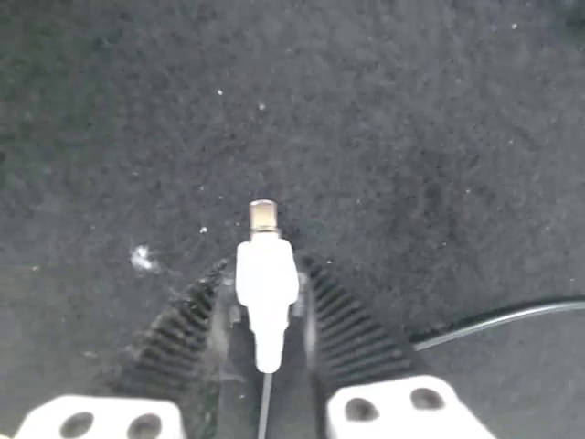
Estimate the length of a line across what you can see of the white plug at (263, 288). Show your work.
Physical span ≈ 1.7 cm
Edge pixels: (235, 288), (299, 288)
Span in the image = 299 − 235 = 64 px
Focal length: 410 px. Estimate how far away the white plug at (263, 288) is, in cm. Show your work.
Distance = focal length × physical span ÷ span in the image = 410 × 1.7 ÷ 64 = 10.9 cm
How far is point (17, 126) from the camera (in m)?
0.10
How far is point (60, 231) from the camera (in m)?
0.10
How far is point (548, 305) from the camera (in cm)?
14.3
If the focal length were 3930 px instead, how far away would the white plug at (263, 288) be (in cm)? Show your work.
Distance = focal length × physical span ÷ span in the image = 3930 × 1.7 ÷ 64 = 104.4 cm
